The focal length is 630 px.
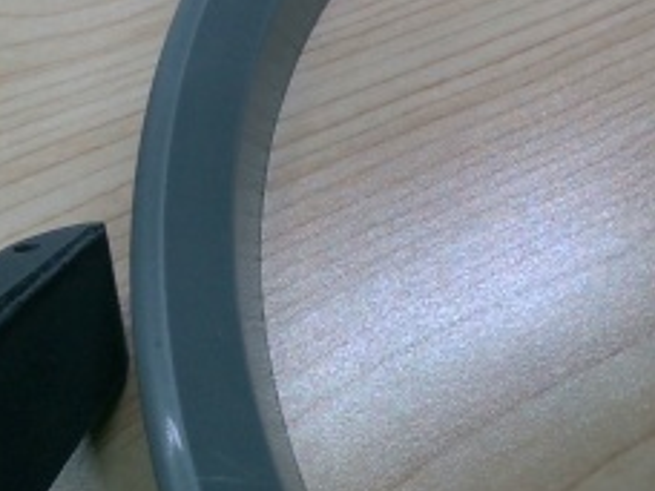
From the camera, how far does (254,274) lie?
9.7 cm

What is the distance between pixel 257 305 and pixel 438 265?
0.030 m

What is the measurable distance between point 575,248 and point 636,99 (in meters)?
0.034

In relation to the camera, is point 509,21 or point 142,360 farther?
point 509,21

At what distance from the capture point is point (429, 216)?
104 millimetres

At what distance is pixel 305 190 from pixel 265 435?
0.148 ft

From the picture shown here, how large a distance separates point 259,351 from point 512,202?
0.049m

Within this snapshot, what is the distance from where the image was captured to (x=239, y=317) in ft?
0.273

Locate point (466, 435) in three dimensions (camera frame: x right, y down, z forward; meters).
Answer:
(0.021, 0.028, 0.090)

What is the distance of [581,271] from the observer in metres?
0.098

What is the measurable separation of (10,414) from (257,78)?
0.060m

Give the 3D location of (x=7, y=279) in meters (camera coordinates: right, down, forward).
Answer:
(-0.034, 0.004, 0.071)

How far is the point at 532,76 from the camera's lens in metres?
0.115

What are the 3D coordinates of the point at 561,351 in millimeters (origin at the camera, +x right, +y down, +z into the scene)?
(36, 17, 93)

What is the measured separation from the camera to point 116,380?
0.087 meters

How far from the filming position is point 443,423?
3.56 inches

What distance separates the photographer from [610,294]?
0.096 meters

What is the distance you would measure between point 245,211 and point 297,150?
0.021 metres

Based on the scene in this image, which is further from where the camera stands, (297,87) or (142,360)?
(297,87)

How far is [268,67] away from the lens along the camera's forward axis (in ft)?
0.348

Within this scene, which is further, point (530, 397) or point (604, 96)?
point (604, 96)
